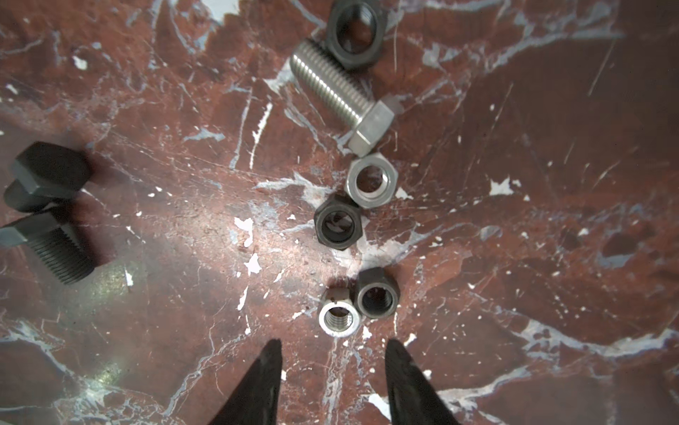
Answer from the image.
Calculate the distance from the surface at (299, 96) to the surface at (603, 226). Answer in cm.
17.1 centimeters
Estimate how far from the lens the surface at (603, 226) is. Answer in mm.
126 millimeters
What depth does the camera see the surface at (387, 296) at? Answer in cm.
13.9 centimeters
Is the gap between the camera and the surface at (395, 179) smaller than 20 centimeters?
yes
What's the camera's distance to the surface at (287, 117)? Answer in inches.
4.7 inches
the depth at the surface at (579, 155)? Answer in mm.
117 millimeters
